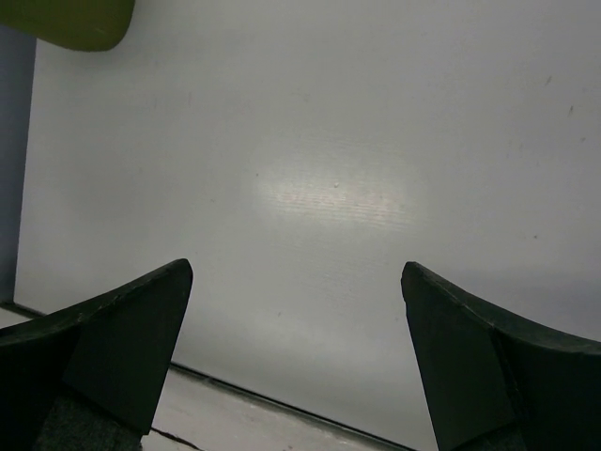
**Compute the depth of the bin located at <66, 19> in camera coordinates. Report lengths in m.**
Approximately 0.499m.

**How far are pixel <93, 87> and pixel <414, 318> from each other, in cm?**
~66.0cm

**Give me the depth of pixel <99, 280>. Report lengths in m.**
About 0.590m.

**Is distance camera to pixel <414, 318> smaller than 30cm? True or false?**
true

